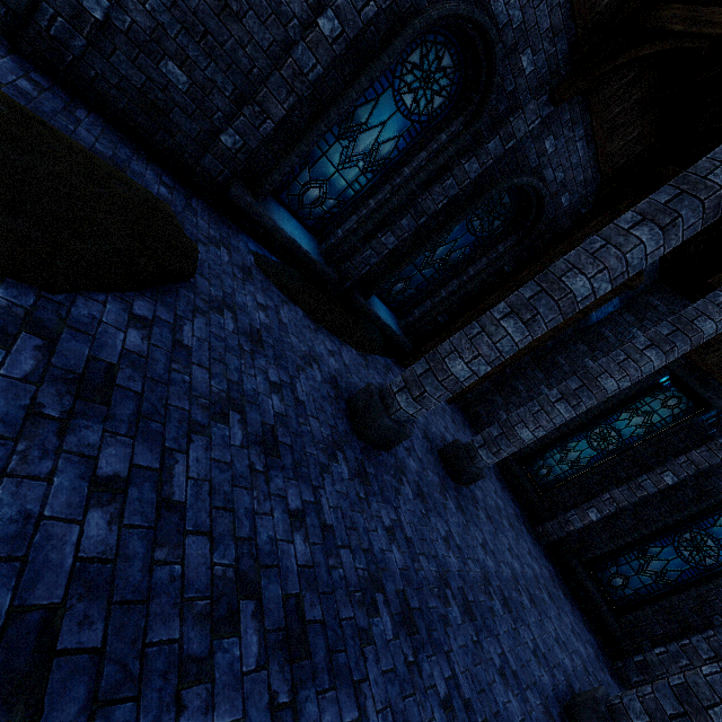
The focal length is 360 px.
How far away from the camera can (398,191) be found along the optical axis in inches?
252

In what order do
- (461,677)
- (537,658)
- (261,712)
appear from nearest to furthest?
(261,712) < (461,677) < (537,658)

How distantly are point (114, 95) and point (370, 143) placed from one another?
371 centimetres

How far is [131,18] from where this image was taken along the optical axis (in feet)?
13.8

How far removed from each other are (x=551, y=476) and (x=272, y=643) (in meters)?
10.7

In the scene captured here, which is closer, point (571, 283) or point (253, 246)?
point (571, 283)

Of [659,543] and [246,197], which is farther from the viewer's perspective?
[659,543]

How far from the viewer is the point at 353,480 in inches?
165

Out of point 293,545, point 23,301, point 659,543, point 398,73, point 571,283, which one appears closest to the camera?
point 23,301

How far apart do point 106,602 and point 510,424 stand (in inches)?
257

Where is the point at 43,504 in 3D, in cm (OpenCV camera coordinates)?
(-155, 70, 177)

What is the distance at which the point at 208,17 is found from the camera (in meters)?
4.36

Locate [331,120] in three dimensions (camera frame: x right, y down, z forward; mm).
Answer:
(-433, -3492, 5234)

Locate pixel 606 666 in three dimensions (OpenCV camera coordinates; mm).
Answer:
(5241, 6518, 7711)

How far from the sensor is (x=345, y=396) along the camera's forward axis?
5.46 m

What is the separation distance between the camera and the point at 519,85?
588 centimetres

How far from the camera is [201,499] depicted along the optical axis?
2.47m

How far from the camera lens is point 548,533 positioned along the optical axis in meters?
9.79

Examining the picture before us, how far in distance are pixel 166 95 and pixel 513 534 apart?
10235mm

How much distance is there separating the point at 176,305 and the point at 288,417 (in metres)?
1.59

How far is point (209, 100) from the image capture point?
491 cm

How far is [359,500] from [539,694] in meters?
3.59

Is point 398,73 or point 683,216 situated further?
point 398,73
